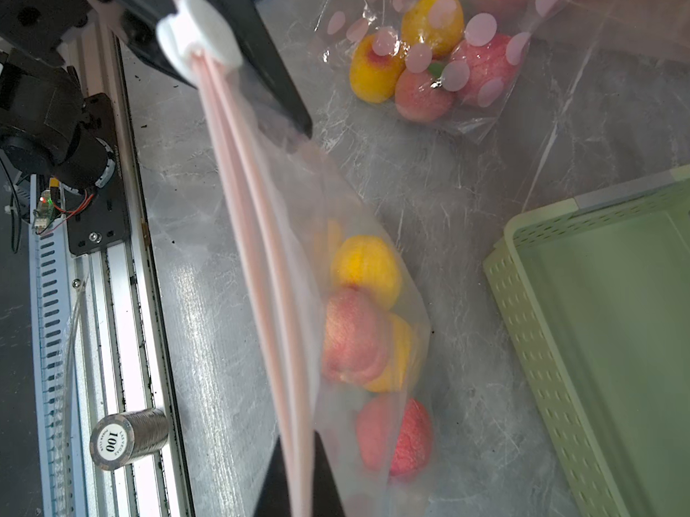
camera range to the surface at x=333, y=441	0.210 metres
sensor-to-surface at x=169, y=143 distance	0.432 metres
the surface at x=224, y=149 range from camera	0.081 metres
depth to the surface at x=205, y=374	0.370 metres
